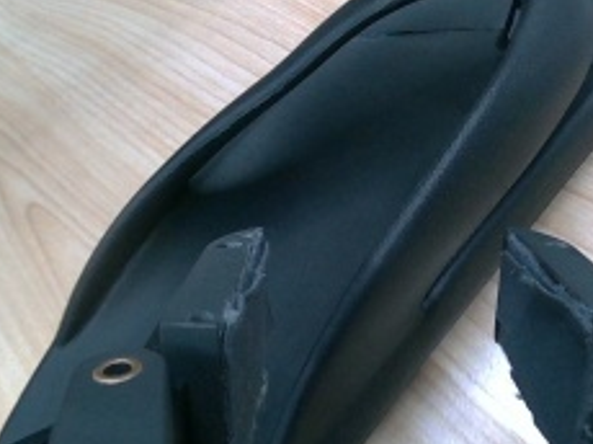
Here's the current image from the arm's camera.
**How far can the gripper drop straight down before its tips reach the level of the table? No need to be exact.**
~2 inches.

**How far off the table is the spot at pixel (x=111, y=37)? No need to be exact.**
~0 inches.

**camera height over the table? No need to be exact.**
~6 inches.

